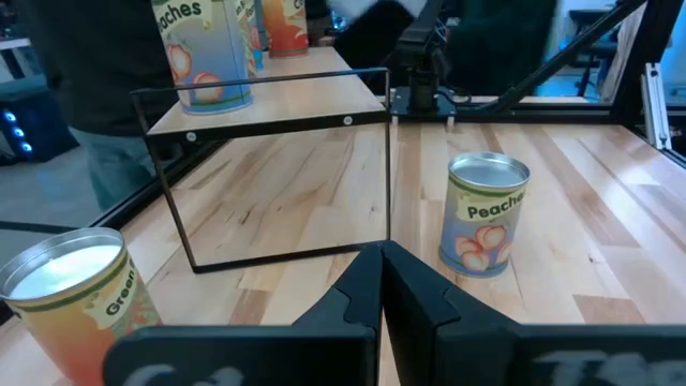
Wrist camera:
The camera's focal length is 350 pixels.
the spot at pixel (57, 225) z-depth: 73 inches
measured distance the spot at pixel (594, 131) to the spot at pixel (428, 224): 17 inches
lens-to-spot at pixel (50, 330) distance: 8 inches
